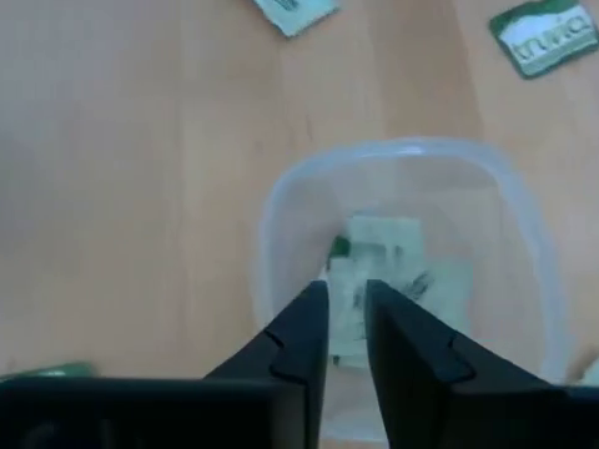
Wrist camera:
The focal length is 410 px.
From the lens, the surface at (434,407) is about 60 mm away.
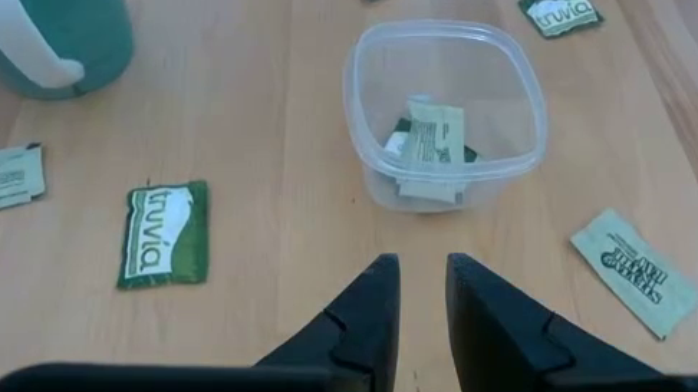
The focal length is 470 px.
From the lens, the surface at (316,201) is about 235 mm away.
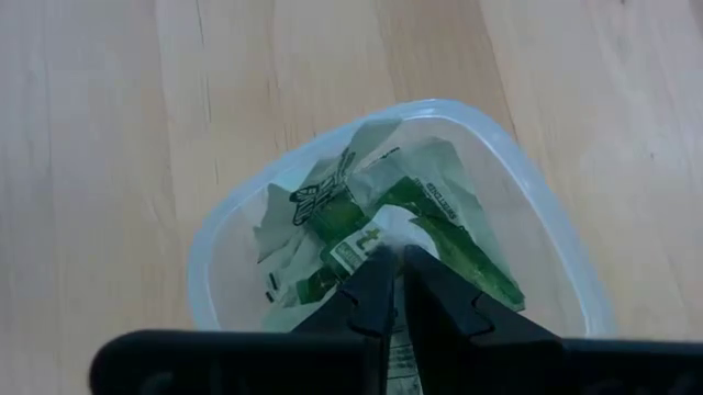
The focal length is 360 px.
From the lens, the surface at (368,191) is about 114 mm away.
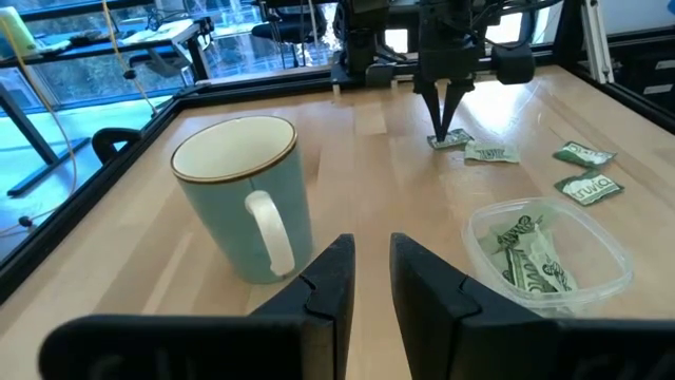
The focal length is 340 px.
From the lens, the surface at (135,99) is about 3459 mm away.
